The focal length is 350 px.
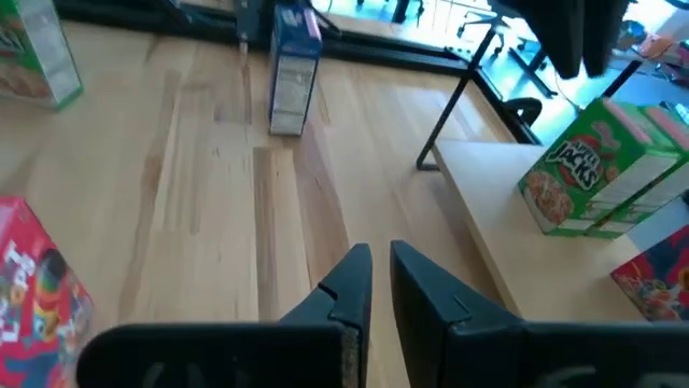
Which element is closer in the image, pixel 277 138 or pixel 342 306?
pixel 342 306

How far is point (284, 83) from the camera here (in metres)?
0.362

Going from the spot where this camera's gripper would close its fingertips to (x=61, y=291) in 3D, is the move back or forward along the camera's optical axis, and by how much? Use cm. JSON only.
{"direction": "forward", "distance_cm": 9.2}

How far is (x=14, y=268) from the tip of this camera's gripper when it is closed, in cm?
17.2

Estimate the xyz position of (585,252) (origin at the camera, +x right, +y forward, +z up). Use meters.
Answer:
(0.240, 0.354, -0.060)

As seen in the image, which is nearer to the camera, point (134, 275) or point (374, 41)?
point (134, 275)

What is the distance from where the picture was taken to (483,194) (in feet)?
1.227

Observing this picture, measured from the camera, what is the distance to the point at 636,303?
319mm

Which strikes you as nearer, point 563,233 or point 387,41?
point 563,233

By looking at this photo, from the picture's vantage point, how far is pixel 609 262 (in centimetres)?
35.3

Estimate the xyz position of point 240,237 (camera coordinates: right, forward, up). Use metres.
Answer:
(-0.099, 0.315, -0.039)

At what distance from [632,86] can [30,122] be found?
449.4 centimetres

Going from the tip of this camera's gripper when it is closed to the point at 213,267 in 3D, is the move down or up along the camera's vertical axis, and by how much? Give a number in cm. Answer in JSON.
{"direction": "down", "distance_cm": 4.3}

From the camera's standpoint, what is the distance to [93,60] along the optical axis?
0.416m

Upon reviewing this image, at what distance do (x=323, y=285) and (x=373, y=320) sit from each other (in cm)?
24.0

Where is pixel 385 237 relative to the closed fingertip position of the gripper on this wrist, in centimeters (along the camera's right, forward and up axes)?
(2.6, 25.0, -2.6)

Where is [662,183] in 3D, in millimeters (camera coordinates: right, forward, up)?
(277, 306, 9)

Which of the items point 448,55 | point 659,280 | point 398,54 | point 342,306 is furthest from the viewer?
point 448,55

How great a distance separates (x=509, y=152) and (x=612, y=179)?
15.5cm

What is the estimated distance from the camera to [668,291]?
29.6 centimetres

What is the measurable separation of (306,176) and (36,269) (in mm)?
245

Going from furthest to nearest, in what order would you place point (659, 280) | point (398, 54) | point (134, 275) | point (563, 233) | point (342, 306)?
point (398, 54) → point (563, 233) → point (659, 280) → point (134, 275) → point (342, 306)

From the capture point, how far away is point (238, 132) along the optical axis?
40.3 cm

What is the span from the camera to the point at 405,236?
367 millimetres

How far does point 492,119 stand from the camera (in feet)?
1.900

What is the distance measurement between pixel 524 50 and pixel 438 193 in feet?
11.771

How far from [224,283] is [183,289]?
30mm
